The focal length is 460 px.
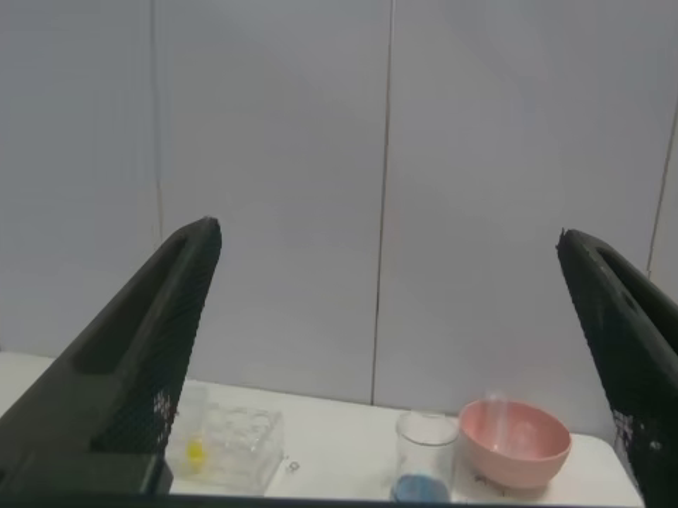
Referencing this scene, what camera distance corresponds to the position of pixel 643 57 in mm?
613

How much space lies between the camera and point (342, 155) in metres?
0.727

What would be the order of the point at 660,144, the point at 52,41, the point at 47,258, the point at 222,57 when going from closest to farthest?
1. the point at 660,144
2. the point at 222,57
3. the point at 52,41
4. the point at 47,258

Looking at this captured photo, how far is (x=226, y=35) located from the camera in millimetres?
724

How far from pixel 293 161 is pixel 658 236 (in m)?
0.560

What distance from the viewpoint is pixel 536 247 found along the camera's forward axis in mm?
692

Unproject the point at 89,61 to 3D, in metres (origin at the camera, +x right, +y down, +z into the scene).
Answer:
(-0.420, -0.325, 0.783)

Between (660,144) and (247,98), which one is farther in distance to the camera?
(247,98)

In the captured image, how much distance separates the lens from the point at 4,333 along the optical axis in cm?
95.1

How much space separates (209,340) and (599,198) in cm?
69.4

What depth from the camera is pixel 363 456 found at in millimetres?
668

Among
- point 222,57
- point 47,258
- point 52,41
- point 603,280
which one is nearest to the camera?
point 603,280

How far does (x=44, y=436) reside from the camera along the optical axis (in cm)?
6.6

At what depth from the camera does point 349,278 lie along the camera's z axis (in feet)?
2.524

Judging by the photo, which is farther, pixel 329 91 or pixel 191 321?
pixel 329 91

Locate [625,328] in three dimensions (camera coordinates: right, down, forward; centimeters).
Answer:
(5.8, 1.5, 9.0)

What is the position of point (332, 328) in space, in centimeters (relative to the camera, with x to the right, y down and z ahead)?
(-1.0, 12.8, 79.5)

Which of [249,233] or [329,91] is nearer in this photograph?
[329,91]

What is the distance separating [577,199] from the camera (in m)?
0.666

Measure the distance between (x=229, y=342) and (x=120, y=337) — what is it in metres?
0.789

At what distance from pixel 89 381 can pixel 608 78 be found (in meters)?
0.740

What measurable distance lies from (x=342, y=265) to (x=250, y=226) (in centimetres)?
17.1

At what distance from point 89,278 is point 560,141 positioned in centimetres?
85.1
